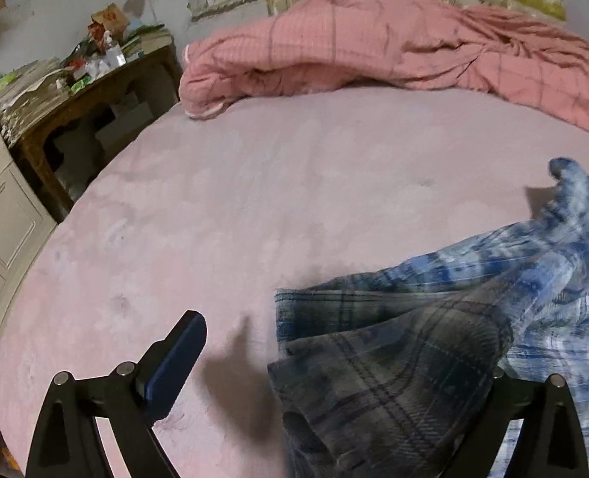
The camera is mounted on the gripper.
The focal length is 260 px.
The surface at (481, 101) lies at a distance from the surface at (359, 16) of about 0.30m.
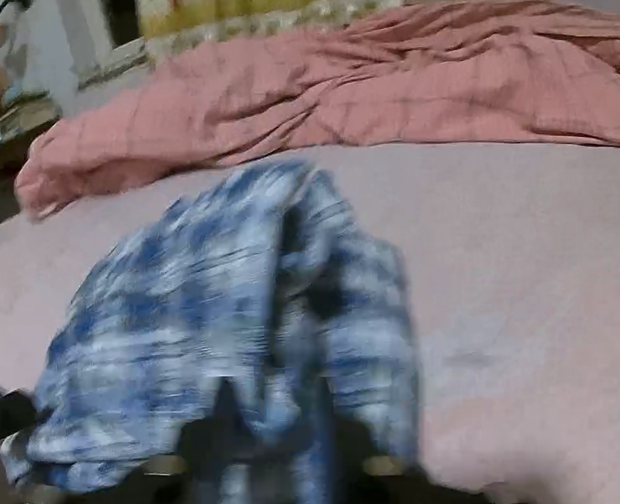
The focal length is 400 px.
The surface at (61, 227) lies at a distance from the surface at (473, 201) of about 0.64m.
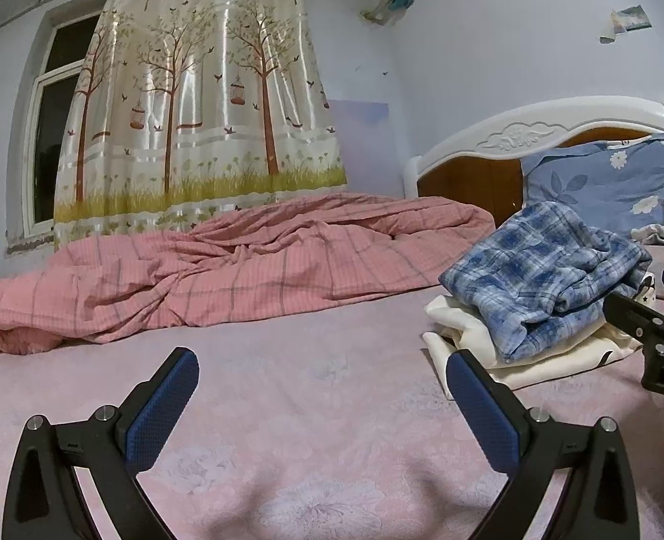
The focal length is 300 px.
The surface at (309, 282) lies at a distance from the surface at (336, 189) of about 0.77m.
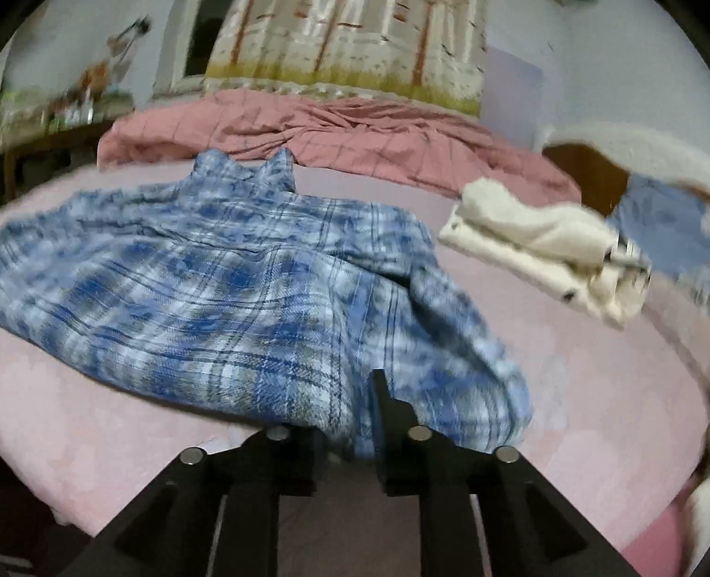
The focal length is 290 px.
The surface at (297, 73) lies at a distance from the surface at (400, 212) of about 1.27m.
